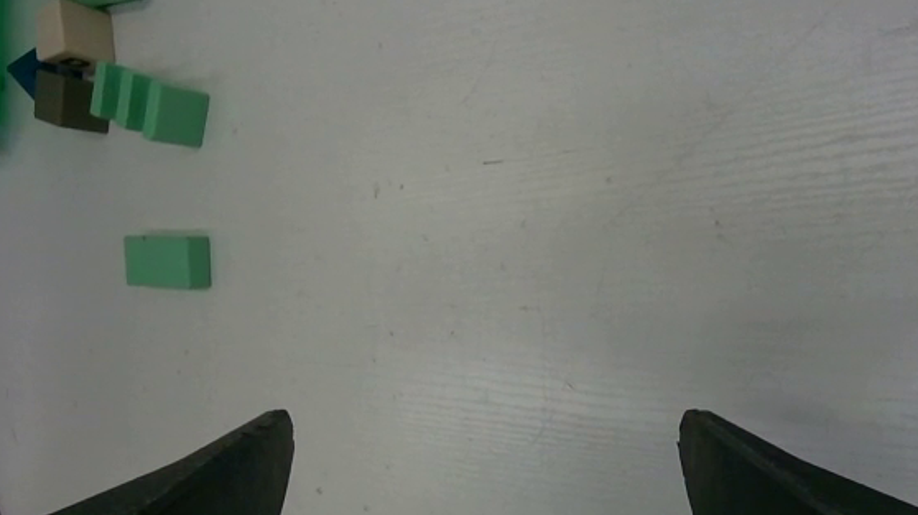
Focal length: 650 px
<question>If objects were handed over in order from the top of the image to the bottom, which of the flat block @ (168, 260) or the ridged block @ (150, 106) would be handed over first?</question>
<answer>the ridged block</answer>
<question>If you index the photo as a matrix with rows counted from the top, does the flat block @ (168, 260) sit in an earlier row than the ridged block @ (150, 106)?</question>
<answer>no</answer>
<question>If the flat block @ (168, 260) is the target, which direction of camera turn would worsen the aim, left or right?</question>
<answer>right</answer>
